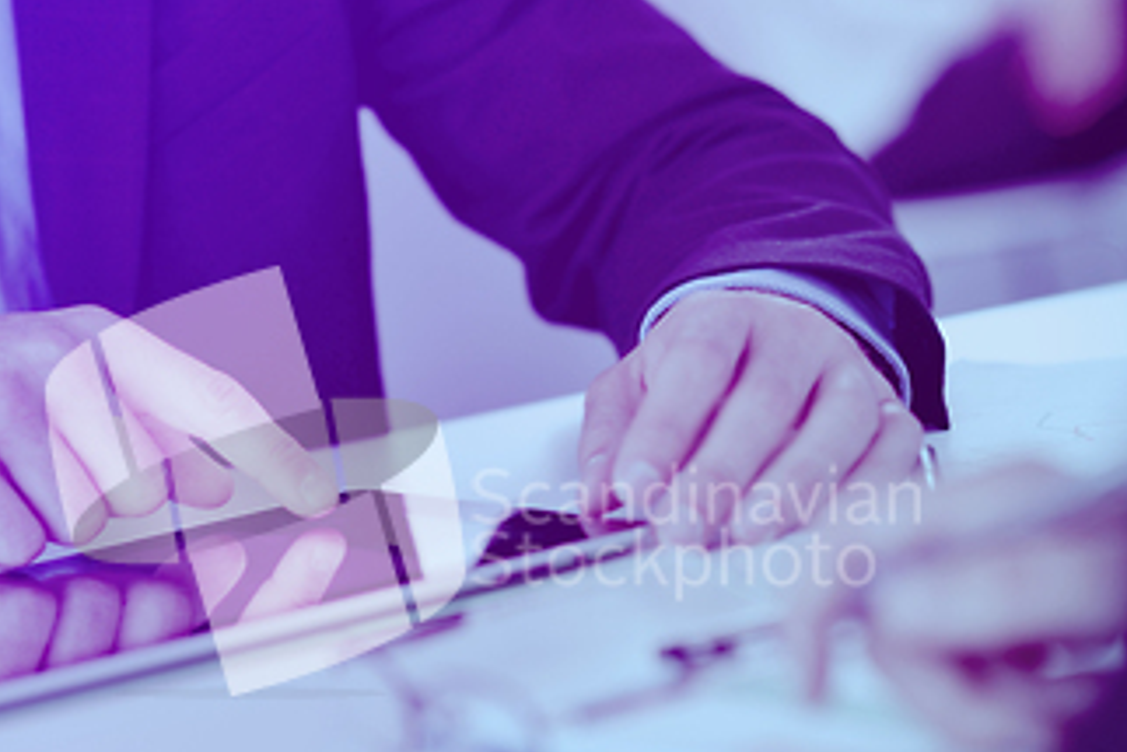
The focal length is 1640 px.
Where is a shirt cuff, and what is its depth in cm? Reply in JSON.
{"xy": [799, 295], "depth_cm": 54.2}
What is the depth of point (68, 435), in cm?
49.8
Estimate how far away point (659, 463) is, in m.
0.457
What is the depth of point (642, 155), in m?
0.727
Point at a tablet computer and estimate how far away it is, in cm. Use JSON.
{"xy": [145, 613], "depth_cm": 41.7}
